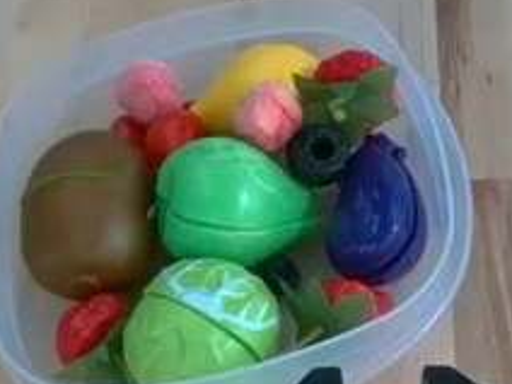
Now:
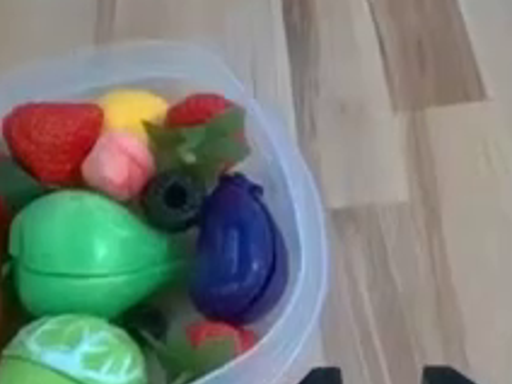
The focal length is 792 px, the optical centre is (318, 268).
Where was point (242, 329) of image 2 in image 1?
[377, 290]
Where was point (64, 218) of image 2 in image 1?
[210, 166]
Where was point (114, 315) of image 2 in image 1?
[252, 264]
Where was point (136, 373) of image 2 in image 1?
[271, 321]
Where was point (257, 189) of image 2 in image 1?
[400, 151]
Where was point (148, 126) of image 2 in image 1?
[298, 80]
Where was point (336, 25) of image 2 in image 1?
out of view
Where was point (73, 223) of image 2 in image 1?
[219, 172]
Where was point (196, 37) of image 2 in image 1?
out of view
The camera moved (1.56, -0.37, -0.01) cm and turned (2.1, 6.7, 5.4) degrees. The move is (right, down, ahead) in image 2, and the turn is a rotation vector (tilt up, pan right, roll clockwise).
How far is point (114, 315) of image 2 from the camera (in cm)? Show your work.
In image 1: (252, 264)
Lens distortion: small
Without the rotation = (252, 264) rotated by (-2.1, -6.7, -5.4) degrees = (159, 304)
Parallax in x = 159 - 114 = 45 px
Pixels from centre = 159 - 318 = -159 px
Depth = (focal length × move right - pixels from centre × move ahead) / parallax = (792 × 1.56 - (-159) × (-0.01)) / 45 = (1235.52 - 1.59) / 45 = 1233.93 / 45 = 27.4 cm
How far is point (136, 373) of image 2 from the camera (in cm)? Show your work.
In image 1: (271, 321)
Lens distortion: small
Without the rotation = (271, 321) rotated by (-2.1, -6.7, -5.4) degrees = (184, 360)
Parallax in x = 184 - 136 = 48 px
Pixels from centre = 184 - 318 = -134 px
Depth = (focal length × move right - pixels from centre × move ahead) / parallax = (792 × 1.56 - (-134) × (-0.01)) / 48 = (1235.52 - 1.34) / 48 = 1234.18 / 48 = 25.7 cm
